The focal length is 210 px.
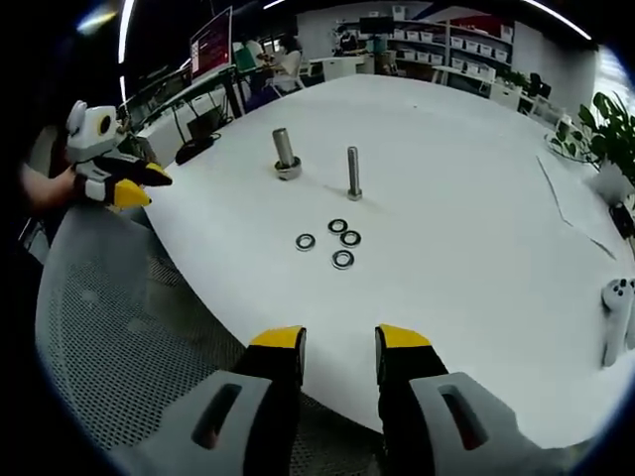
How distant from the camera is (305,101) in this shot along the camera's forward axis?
1.801ft

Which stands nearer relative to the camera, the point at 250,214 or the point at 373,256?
the point at 373,256

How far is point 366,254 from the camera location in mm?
185

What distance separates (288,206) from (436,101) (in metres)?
0.600

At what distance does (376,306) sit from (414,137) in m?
0.309

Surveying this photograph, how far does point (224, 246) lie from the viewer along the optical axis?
21.1 cm

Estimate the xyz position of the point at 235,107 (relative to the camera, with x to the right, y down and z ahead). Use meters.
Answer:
(-0.412, -0.561, 0.717)

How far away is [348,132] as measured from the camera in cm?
35.3

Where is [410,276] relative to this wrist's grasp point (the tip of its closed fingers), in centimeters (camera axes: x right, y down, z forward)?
(5.6, -2.2, 3.9)

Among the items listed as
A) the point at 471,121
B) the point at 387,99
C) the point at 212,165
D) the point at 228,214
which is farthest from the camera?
the point at 387,99

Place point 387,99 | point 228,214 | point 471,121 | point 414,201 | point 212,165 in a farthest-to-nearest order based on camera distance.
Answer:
point 387,99 > point 471,121 > point 212,165 > point 228,214 > point 414,201

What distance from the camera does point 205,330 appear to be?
0.493ft

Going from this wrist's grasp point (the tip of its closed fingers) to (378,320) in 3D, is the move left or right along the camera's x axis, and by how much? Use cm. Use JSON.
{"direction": "right", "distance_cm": 2.5}

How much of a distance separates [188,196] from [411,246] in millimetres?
344

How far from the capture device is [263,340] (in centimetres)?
8.9

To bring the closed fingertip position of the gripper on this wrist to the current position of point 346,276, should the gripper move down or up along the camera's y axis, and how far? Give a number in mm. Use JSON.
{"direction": "up", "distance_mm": 22}

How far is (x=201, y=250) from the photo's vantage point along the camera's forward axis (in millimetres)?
211

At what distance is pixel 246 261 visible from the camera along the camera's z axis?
19.5 centimetres

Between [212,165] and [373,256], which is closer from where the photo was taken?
[373,256]

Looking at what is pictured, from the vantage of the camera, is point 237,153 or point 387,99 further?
point 387,99

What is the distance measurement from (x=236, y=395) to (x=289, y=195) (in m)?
0.224

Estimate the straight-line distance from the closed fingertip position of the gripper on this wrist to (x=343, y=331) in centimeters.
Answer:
2.3

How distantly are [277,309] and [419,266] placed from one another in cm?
12.6

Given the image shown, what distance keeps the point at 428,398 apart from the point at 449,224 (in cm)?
18.9

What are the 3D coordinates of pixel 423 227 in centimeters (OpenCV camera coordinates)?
(9.3, -0.9, 19.6)

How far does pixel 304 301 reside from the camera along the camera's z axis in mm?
163

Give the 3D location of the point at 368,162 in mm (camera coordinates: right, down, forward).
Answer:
(54, -105, 280)
